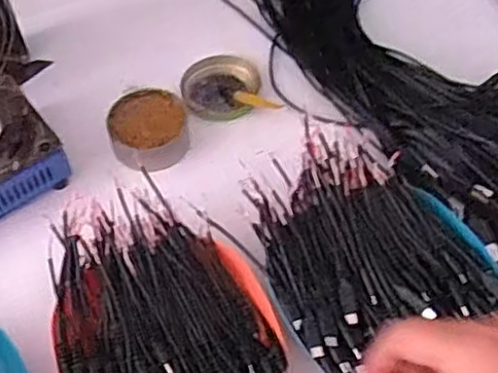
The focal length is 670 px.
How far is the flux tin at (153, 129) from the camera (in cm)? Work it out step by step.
Edge pixels: (106, 129), (189, 130)
Real size ≈ 6.6 cm
Apparent size = √((189 - 106)² + (130 - 129)²) = 83 px
Depth = focal length · real size / apparent size = 670 · 6.6 / 83 = 53.3 cm
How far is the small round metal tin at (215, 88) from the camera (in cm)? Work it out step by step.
Edge pixels: (179, 88), (261, 88)
Real size ≈ 7.0 cm
Apparent size = 261 - 179 = 82 px
Depth = focal length · real size / apparent size = 670 · 7.0 / 82 = 57.2 cm
